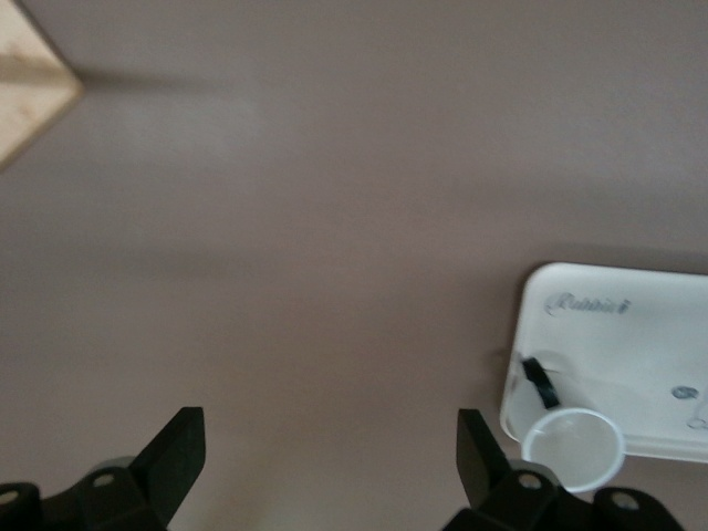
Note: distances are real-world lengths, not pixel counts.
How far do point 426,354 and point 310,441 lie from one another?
0.19 meters

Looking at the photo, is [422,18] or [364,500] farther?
[364,500]

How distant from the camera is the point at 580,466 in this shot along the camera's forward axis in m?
0.44

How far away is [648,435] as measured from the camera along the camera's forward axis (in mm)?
503

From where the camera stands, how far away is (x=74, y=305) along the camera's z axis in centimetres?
51.1

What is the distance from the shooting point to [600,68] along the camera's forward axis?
1.341ft

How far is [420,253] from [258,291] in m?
0.19

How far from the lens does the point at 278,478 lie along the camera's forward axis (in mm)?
554

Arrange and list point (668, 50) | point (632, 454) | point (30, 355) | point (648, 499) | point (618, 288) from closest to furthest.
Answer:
point (648, 499), point (668, 50), point (618, 288), point (632, 454), point (30, 355)

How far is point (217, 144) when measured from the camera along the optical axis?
45.2 cm

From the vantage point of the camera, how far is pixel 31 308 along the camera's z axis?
516 mm

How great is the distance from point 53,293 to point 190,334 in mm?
172

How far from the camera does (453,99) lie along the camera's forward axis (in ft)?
1.39

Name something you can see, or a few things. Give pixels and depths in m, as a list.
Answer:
- cup [572,447]: 0.468 m

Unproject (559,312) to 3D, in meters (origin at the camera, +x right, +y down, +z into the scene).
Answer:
(0.223, 0.047, 0.472)

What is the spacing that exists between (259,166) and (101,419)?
0.39 m

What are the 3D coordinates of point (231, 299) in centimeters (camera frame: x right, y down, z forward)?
(-14.5, 3.4, 49.5)
